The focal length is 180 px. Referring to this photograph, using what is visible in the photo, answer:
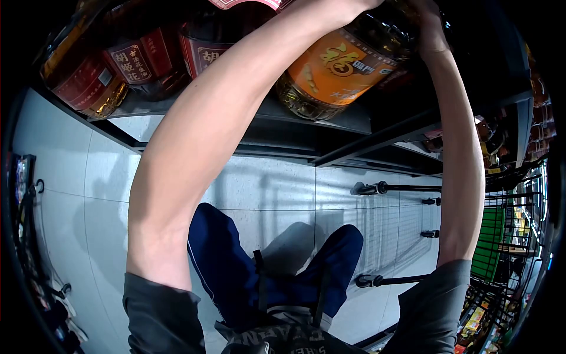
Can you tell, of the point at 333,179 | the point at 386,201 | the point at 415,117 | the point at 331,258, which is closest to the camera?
the point at 415,117

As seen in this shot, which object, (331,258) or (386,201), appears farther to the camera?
(386,201)

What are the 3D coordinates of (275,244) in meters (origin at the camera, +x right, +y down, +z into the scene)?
(-0.036, 0.268, 0.739)

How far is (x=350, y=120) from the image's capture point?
0.384 meters

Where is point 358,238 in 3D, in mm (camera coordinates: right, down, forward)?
(259, 196, 575)

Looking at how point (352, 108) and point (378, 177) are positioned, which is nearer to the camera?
point (352, 108)

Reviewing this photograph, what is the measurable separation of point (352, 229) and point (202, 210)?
48.8 cm

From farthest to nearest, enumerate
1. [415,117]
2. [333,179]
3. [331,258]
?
[333,179], [331,258], [415,117]

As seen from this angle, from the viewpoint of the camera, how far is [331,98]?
0.829 ft

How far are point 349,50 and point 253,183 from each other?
2.081ft

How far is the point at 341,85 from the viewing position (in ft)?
0.734

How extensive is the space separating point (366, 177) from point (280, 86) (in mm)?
765

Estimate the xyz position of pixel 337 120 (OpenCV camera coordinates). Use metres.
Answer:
(0.120, -0.139, 0.379)

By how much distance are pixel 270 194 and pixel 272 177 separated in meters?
0.072

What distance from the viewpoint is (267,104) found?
335 mm

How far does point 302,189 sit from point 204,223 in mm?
464

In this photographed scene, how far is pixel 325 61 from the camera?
0.186 m

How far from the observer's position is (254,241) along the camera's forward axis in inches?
28.06

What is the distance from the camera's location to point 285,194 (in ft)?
2.534

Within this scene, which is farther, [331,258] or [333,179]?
[333,179]

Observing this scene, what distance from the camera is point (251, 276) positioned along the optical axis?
0.446m

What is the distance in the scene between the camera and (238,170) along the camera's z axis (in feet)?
2.381

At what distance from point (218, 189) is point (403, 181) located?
1085mm
